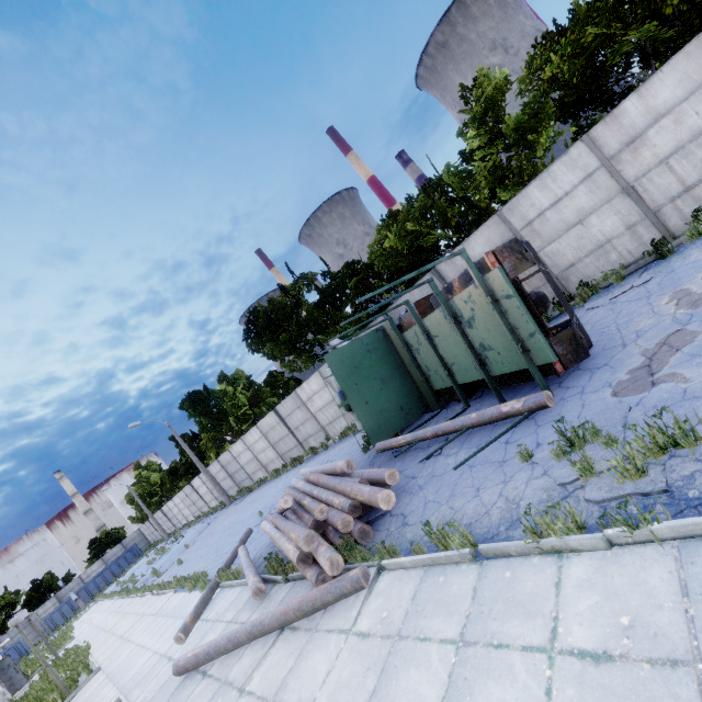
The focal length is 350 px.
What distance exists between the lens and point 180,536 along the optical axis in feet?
116

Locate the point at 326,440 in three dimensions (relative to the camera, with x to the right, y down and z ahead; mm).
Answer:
(-1475, 5344, 20984)

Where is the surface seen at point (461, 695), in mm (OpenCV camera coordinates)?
(991, 3100, 3154)

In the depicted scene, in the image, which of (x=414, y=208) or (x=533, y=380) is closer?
(x=533, y=380)

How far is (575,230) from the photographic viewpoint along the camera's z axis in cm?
1055

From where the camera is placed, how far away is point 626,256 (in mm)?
10172

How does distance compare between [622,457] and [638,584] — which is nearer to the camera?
[638,584]

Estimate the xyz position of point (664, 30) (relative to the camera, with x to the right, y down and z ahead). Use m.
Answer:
(8.88, -9.10, 9.95)

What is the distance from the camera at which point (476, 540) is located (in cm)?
477

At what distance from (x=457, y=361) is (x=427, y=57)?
9090cm

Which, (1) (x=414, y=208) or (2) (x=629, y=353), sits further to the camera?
(1) (x=414, y=208)

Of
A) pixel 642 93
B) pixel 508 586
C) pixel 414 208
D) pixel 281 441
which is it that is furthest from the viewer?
pixel 281 441

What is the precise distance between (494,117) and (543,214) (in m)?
3.66

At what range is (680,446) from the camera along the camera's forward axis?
375cm

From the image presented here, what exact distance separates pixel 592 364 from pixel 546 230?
599 centimetres

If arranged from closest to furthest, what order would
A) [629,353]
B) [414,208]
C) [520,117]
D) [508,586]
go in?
1. [508,586]
2. [629,353]
3. [520,117]
4. [414,208]

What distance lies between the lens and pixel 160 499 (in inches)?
1993

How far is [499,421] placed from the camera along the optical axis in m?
7.41

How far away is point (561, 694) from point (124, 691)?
38.5 feet

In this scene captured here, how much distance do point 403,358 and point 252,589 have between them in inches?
295

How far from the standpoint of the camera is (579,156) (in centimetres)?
978

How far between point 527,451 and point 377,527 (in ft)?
11.2

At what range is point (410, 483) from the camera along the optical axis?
7871 mm
